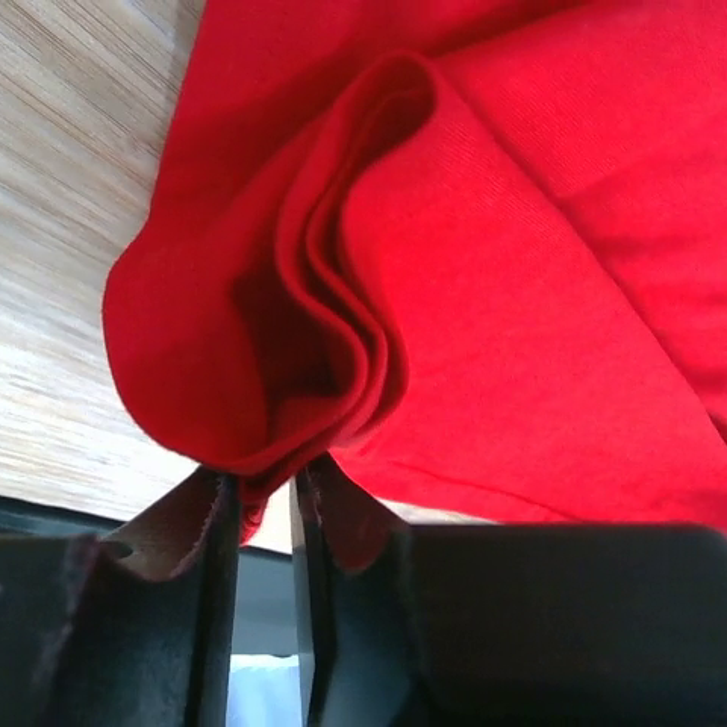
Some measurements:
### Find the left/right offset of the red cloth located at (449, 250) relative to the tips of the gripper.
0.045 m right

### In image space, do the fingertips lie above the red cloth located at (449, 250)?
no

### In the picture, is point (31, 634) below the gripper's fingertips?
yes

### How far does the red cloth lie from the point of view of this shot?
roughly 0.149 m

